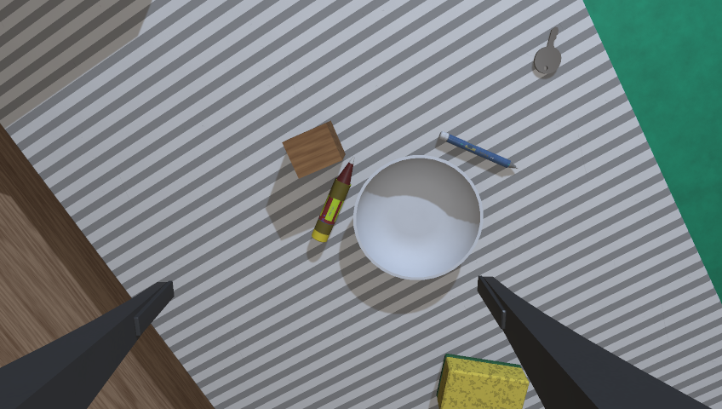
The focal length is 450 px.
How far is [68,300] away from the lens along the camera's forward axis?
0.56 meters

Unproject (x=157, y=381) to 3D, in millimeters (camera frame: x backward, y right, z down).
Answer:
(-619, -278, 241)

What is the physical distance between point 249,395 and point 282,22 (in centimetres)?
42.6

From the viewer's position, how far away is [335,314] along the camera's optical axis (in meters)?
0.52

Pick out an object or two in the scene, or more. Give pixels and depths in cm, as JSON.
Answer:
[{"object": "bowl", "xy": [418, 217], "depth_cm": 48.6}, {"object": "marker", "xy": [333, 204], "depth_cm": 47.2}, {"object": "key", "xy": [548, 55], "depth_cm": 44.4}, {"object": "pen", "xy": [476, 150], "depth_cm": 46.3}, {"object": "sponge", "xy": [480, 384], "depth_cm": 49.7}, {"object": "block", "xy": [314, 149], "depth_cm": 43.1}]

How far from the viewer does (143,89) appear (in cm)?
46.9

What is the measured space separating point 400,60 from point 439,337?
1.014ft

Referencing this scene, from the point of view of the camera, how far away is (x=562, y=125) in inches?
18.21

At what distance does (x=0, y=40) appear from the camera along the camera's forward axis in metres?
0.46

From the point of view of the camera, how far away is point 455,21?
44.3cm

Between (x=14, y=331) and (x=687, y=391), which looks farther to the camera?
(x=687, y=391)

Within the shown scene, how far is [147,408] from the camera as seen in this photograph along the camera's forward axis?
22.90 inches

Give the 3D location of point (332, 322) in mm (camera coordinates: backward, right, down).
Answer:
(-523, -33, 136)

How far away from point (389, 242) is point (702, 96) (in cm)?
107.6

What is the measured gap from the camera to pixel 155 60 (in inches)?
18.18

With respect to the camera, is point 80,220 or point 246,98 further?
point 80,220

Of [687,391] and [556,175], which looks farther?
[687,391]

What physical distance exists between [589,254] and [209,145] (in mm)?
425
